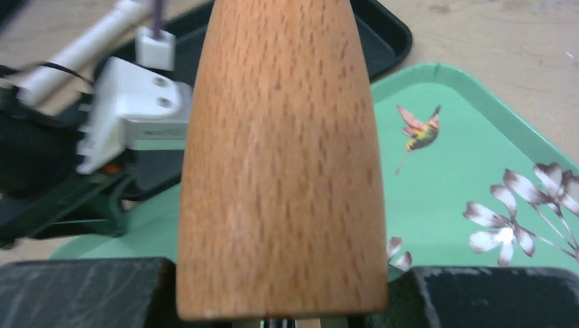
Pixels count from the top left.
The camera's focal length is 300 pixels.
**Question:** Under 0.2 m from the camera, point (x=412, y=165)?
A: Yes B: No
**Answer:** B

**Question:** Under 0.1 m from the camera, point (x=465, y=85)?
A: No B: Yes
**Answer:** A

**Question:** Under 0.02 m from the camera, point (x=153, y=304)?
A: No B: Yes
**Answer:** A

